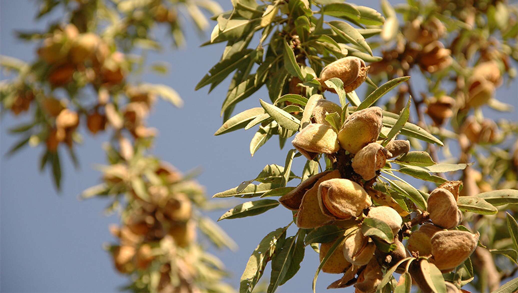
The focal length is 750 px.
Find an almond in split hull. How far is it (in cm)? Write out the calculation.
Pixel: (312, 206)
Edge pixels: (304, 228), (333, 171)
Apparent span = sqrt((333 - 304)^2 + (228 - 171)^2) = 64 px
Physical span: about 3.8 cm
Depth = focal length * physical span / apparent span = 750 * 3.8 / 64 = 44.5 cm
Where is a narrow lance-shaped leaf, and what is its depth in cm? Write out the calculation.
Pixel: (248, 190)
Edge pixels: (212, 196), (279, 186)
Apparent span = sqrt((279 - 212)^2 + (196 - 186)^2) = 68 px
Physical span: about 4.4 cm
Depth = focal length * physical span / apparent span = 750 * 4.4 / 68 = 48.5 cm
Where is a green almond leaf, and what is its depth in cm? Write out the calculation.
Pixel: (438, 167)
Edge pixels: (393, 162), (471, 164)
Apparent span = sqrt((471 - 393)^2 + (164 - 162)^2) = 78 px
Physical span: about 4.9 cm
Depth = focal length * physical span / apparent span = 750 * 4.9 / 78 = 47.1 cm
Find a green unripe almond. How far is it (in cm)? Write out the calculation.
Pixel: (360, 129)
Edge pixels: (342, 148), (380, 108)
Apparent span = sqrt((380 - 342)^2 + (148 - 108)^2) = 55 px
Physical span: about 3.2 cm
Depth = focal length * physical span / apparent span = 750 * 3.2 / 55 = 43.6 cm
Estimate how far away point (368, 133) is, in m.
0.436
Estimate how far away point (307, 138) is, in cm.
43.5
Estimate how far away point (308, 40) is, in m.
0.554
